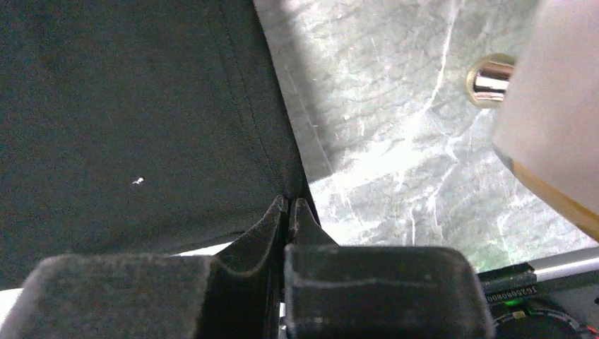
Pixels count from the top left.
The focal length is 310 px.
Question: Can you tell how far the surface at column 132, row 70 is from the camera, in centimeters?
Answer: 16.4 centimeters

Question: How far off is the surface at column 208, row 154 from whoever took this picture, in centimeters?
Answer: 17.8 centimeters

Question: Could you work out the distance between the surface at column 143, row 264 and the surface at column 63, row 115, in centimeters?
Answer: 19.2 centimeters

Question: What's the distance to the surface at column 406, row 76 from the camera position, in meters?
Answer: 0.161 meters

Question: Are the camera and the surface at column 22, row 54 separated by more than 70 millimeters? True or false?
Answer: true

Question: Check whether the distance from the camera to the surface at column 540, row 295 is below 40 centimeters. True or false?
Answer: true

